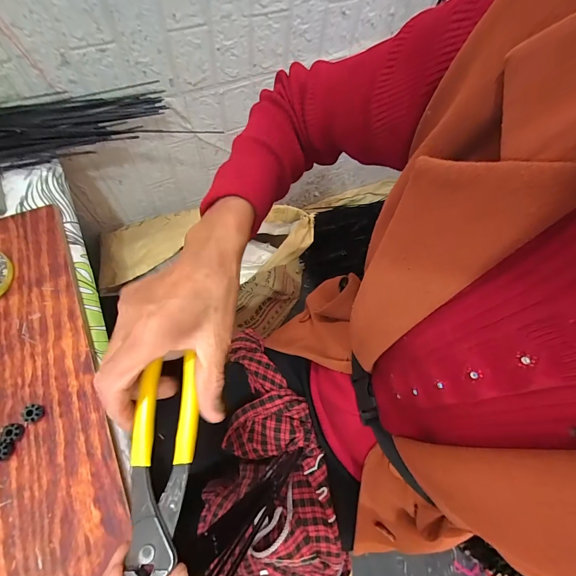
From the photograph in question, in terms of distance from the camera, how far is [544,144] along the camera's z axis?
0.139 metres

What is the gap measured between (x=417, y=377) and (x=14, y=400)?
1.400 ft

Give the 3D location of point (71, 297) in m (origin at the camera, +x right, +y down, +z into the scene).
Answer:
(-0.286, 0.015, 0.391)

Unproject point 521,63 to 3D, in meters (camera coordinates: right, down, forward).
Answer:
(0.103, -0.098, 0.148)

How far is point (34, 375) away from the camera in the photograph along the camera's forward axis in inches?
13.58

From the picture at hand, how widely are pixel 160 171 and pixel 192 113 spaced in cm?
17.1

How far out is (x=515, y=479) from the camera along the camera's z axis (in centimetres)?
15.5

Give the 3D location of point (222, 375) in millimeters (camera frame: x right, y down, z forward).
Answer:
(-49, 66, 224)

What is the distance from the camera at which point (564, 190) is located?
13.5 cm

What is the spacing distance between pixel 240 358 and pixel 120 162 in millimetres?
537

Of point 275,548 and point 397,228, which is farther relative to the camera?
point 275,548

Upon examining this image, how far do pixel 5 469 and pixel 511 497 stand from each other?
1.470 feet

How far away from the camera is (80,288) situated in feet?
1.376

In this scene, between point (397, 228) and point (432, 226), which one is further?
point (397, 228)

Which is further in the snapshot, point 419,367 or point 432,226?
point 419,367

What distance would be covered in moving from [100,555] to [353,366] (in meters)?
0.327

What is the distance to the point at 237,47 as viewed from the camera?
602 millimetres

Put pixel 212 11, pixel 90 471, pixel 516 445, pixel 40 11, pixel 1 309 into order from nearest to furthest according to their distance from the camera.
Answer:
1. pixel 516 445
2. pixel 90 471
3. pixel 1 309
4. pixel 40 11
5. pixel 212 11

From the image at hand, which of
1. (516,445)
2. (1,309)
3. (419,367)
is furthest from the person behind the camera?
(1,309)

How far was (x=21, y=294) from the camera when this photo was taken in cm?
38.8

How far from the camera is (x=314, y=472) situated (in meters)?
0.447

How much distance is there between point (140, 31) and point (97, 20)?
0.200ft

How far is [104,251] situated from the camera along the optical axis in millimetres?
743
